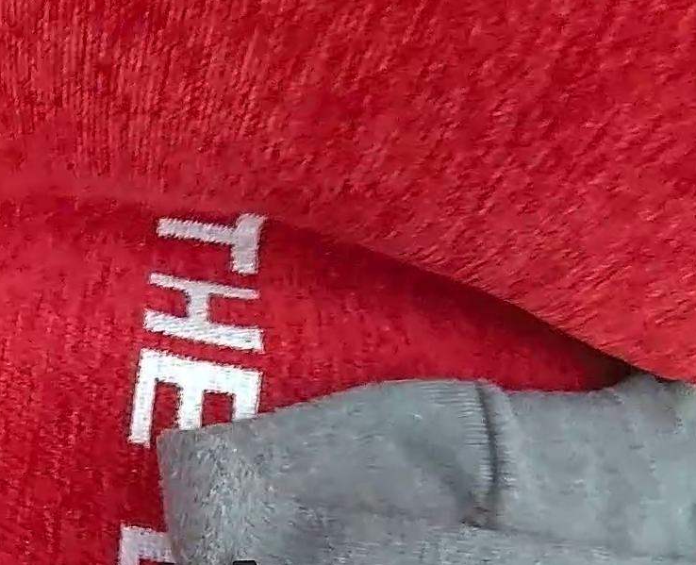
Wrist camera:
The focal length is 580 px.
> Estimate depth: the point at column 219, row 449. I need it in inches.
Roughly 5 inches.
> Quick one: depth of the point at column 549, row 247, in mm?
Roughly 167 millimeters.
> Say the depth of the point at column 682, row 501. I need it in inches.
Roughly 7 inches.
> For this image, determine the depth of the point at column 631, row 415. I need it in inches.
Roughly 8 inches.
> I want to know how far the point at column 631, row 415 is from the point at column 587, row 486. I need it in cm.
Roughly 4 centimeters.
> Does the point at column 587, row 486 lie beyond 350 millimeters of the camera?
No.
